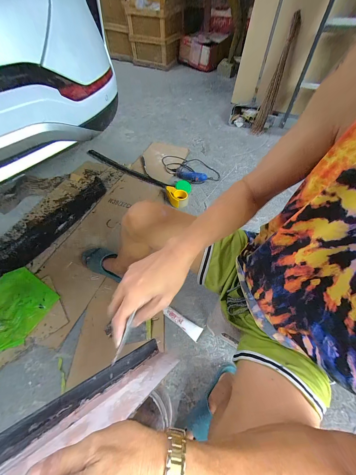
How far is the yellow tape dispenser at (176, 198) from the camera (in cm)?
106.0
